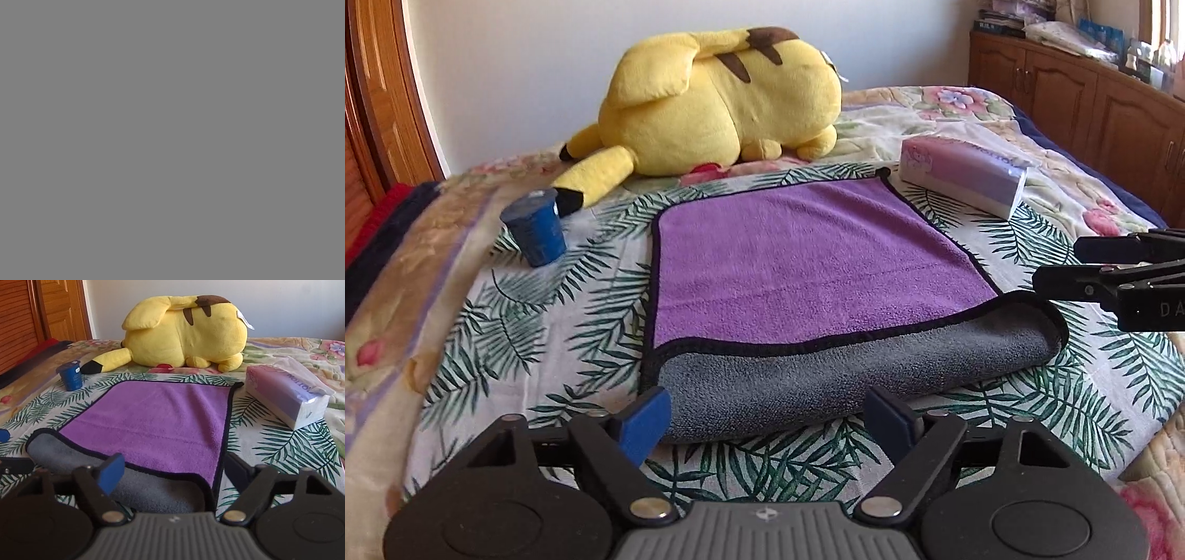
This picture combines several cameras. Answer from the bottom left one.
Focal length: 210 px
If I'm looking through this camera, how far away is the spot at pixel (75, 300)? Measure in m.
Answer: 1.494 metres
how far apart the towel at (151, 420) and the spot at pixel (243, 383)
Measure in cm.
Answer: 21.7 centimetres
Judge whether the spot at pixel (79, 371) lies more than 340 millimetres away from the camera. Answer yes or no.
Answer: yes
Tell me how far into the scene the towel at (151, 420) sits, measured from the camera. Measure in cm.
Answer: 35.1 centimetres
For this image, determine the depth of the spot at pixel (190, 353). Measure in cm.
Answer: 57.8 centimetres
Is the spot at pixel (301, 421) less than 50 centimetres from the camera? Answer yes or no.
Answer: yes
